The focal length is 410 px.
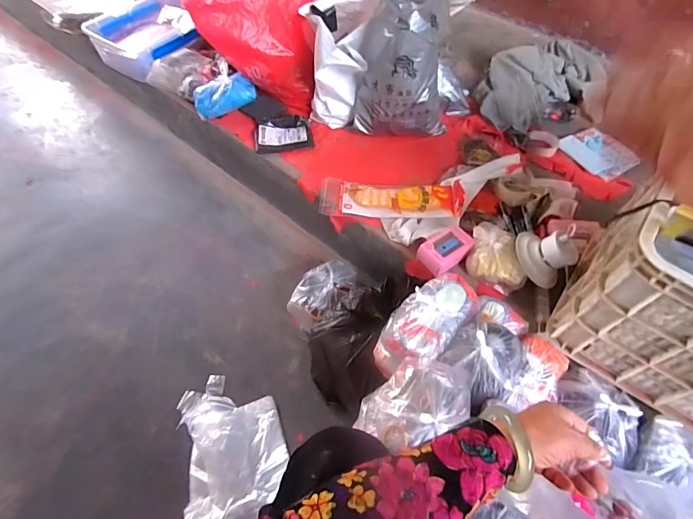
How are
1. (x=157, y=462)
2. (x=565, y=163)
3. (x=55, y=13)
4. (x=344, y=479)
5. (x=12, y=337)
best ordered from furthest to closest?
(x=55, y=13) → (x=565, y=163) → (x=12, y=337) → (x=157, y=462) → (x=344, y=479)

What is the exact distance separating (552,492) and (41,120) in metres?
1.74

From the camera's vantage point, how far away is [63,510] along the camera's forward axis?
741 mm

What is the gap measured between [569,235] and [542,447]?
1.803ft

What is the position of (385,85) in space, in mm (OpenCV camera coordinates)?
(95, -422, 987)

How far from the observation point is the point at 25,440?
0.81 meters

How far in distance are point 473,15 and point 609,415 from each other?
5.138ft

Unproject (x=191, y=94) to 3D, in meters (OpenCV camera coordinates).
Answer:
(-0.449, -0.478, 1.176)

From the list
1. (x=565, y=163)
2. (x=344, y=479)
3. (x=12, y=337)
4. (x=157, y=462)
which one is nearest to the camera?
(x=344, y=479)

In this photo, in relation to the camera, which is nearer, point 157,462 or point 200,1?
point 157,462

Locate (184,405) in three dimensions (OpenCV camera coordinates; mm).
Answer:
(-345, 312, 863)

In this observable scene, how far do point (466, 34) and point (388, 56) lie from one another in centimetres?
84.8

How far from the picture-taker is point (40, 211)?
1148 millimetres

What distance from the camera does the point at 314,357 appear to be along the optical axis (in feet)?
2.87

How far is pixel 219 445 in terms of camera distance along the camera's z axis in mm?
792

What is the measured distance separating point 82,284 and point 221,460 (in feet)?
1.91

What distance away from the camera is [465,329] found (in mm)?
711

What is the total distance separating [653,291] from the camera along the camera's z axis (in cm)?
55.5

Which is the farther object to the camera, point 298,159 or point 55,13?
point 55,13

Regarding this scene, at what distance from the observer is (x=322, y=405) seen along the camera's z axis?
2.886 ft

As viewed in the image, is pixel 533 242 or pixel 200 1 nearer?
pixel 533 242

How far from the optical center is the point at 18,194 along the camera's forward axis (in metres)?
1.16

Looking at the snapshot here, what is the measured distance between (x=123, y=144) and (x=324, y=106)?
0.72 m
